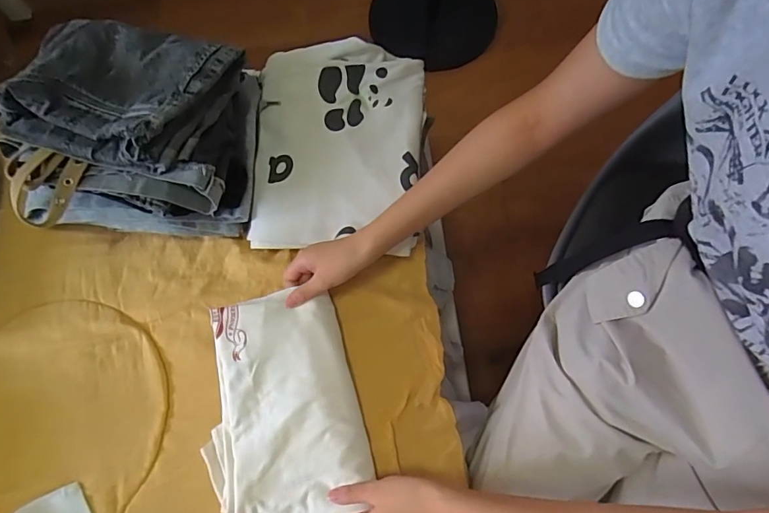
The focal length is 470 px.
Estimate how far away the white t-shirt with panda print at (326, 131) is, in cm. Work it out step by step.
Edge pixels: (336, 40), (336, 238)
Physical size ≈ 25.0 cm
Apparent size = 238 - 40 = 198 px
Distance = focal length * physical size / apparent size = 470 * 25.0 / 198 = 59.3 cm
